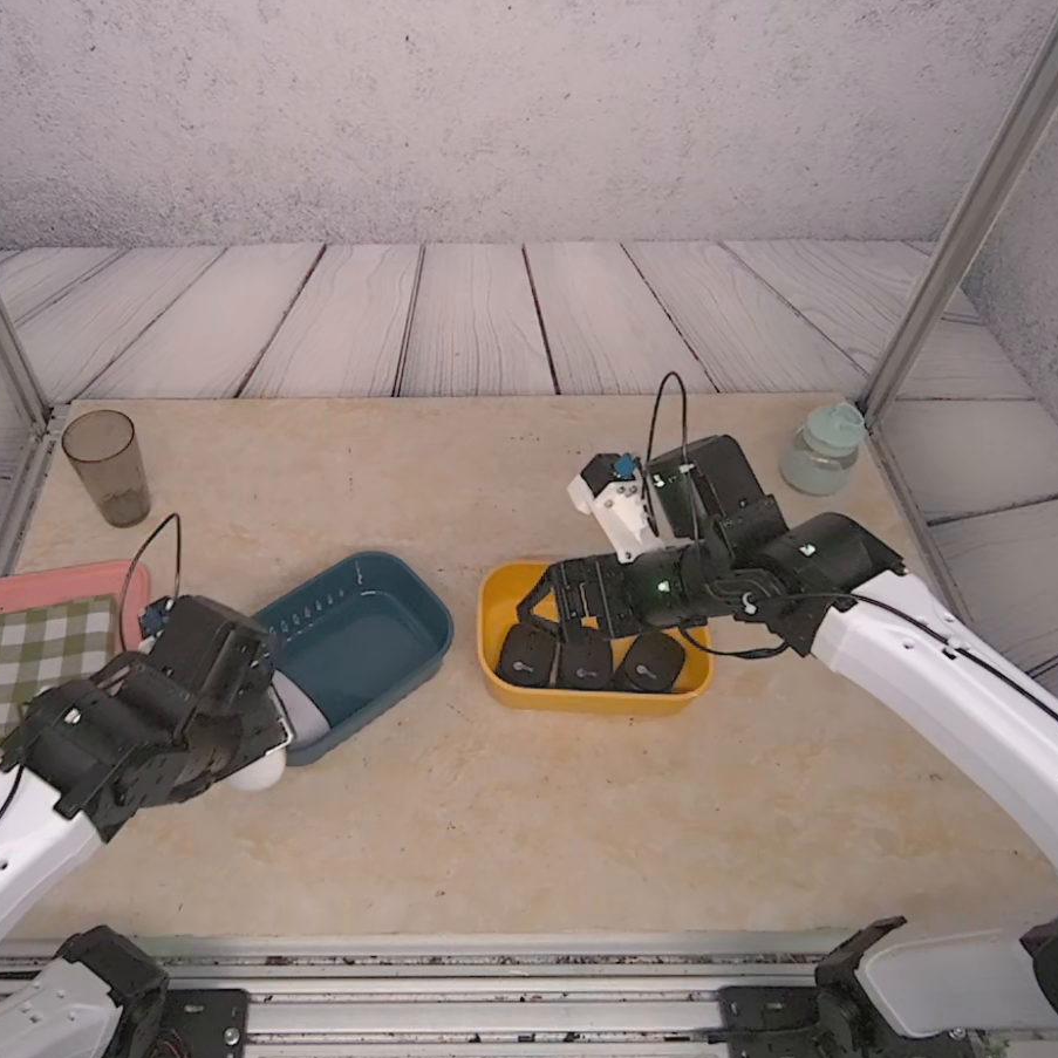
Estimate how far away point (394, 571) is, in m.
0.989
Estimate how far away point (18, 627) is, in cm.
100.6
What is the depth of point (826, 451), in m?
1.086
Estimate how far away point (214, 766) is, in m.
0.632
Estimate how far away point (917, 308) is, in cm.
113.1
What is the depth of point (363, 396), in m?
1.269
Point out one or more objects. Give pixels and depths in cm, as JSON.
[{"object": "pale green glass jar", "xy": [816, 462], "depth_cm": 109.1}, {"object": "brown translucent cup", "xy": [101, 445], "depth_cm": 102.0}]
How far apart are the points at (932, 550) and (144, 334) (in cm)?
106.8
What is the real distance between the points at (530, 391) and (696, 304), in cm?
25.3
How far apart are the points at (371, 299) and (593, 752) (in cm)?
61.1
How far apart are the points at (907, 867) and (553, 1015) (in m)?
0.369
